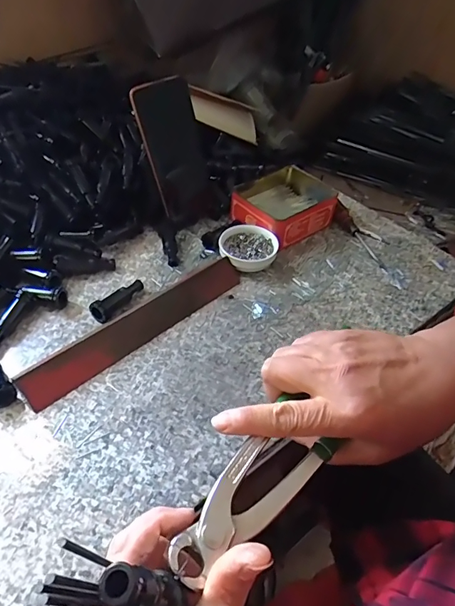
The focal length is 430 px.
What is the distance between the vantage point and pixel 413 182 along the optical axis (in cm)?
71.8

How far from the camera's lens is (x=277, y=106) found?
2.660ft

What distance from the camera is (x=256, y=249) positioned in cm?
53.5

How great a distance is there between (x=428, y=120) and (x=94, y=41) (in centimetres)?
57.1

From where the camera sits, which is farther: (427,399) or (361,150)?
(361,150)

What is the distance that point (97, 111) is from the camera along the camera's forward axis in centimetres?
59.1

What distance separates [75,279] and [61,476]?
0.783 feet

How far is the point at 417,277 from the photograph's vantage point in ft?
1.77

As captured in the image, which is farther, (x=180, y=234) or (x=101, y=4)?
(x=101, y=4)

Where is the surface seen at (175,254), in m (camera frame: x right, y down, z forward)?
(-0.065, -0.061, 0.534)

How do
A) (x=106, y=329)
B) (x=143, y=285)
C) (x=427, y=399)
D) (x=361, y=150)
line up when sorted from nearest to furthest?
1. (x=427, y=399)
2. (x=106, y=329)
3. (x=143, y=285)
4. (x=361, y=150)

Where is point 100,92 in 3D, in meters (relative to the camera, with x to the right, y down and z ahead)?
(-0.183, -0.303, 0.610)

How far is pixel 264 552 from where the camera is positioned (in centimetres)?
19.1

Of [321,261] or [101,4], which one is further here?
[101,4]

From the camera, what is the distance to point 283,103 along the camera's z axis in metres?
0.80

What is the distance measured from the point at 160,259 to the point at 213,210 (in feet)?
0.40

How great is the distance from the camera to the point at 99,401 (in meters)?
0.39

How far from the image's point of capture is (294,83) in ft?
2.56

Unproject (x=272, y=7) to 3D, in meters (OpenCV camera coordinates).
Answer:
(0.074, -0.488, 0.701)

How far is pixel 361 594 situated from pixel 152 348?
305 millimetres

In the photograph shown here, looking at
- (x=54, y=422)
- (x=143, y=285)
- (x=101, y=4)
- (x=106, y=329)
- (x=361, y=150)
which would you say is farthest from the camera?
(x=361, y=150)

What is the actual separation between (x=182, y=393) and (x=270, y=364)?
0.510 feet

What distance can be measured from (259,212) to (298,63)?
1.405 feet
